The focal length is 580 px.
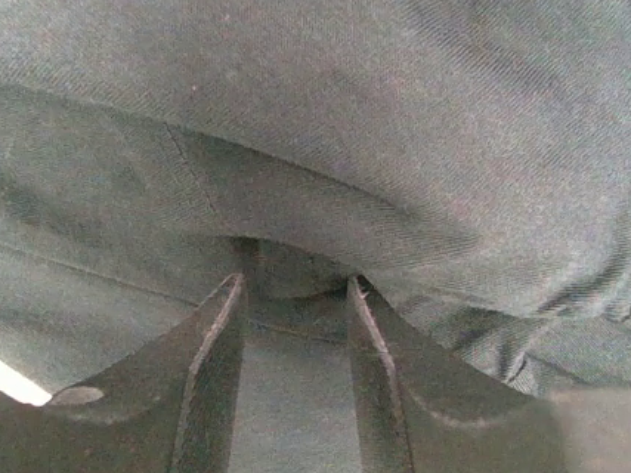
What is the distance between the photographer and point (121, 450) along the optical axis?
0.05 meters

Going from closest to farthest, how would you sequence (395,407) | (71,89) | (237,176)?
(395,407)
(71,89)
(237,176)

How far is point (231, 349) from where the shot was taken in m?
0.11

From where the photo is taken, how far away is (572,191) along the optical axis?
5.07 inches

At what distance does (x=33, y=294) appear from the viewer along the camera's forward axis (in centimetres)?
17.1

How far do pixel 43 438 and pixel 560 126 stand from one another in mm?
118

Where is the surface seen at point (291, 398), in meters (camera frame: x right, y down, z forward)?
(-0.007, 0.049, 0.177)

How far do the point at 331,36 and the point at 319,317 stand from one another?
0.08 m

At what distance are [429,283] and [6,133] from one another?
116 mm

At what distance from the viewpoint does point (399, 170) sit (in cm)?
12.2

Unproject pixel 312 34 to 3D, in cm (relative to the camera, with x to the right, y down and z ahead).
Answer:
(-0.1, -3.9, 11.1)

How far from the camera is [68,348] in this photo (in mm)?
178

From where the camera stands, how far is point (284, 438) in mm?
184

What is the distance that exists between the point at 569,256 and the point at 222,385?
8.4 cm

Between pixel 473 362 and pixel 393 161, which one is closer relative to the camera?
pixel 393 161

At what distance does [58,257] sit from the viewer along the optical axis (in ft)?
0.52

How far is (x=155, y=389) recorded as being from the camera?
0.08 m

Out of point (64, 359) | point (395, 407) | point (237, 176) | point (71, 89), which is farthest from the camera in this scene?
point (64, 359)

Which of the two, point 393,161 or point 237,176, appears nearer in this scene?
point 393,161

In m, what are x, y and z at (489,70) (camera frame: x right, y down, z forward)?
(0.036, -0.034, 0.118)

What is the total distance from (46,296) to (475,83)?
0.439 ft

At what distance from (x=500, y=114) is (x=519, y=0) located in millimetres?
24

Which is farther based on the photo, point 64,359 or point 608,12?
point 64,359
